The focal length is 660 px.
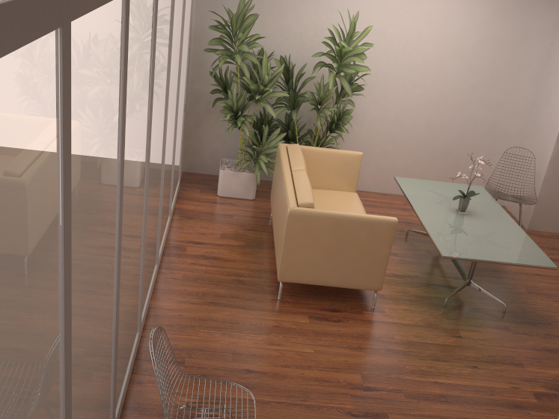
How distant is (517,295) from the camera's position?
603 centimetres

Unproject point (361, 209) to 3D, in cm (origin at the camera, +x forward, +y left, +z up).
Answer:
(633, -77, -1)

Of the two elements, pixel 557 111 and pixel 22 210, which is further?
pixel 557 111

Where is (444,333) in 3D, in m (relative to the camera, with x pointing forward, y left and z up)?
(5.24, -1.30, -0.98)

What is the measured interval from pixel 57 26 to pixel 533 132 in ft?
23.0

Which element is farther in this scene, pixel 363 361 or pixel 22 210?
pixel 363 361

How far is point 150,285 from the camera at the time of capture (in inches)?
198

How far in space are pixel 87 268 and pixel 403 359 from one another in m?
3.03

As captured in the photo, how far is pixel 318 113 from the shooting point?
7.03 meters

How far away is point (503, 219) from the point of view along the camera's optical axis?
20.3 ft

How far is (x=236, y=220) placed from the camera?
6.77 metres

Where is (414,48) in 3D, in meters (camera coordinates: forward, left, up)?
(7.51, -1.49, 1.78)

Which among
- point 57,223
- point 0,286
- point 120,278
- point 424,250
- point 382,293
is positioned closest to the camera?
point 0,286

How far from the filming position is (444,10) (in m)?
7.38

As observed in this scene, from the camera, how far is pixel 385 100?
7718mm

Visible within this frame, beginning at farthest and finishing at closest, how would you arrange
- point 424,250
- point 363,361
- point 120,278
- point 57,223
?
point 424,250 > point 363,361 > point 120,278 > point 57,223

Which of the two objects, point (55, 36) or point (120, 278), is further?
point (120, 278)

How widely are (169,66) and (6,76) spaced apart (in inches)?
139

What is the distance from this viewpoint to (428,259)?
21.4 ft

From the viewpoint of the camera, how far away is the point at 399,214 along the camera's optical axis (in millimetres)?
7547

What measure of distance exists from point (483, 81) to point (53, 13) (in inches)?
266

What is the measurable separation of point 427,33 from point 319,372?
4.45m

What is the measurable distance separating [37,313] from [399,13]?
642cm
